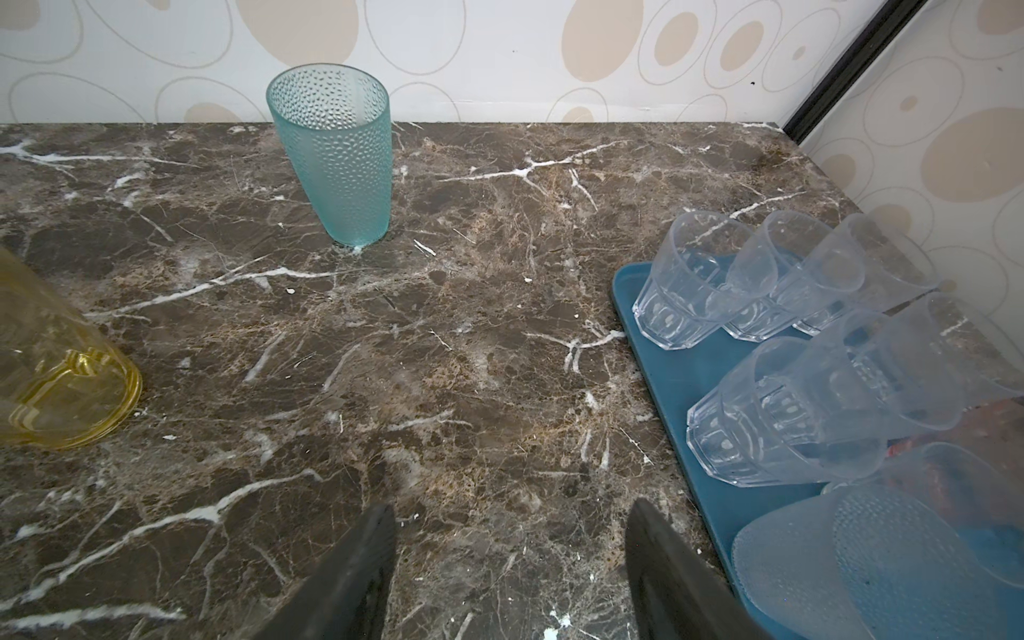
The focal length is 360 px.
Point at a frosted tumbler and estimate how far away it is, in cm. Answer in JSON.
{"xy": [328, 101], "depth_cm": 28.1}
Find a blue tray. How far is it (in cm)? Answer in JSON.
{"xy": [684, 374], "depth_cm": 32.1}
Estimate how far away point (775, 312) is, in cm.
31.0
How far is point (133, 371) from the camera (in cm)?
24.4
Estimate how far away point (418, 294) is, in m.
0.320
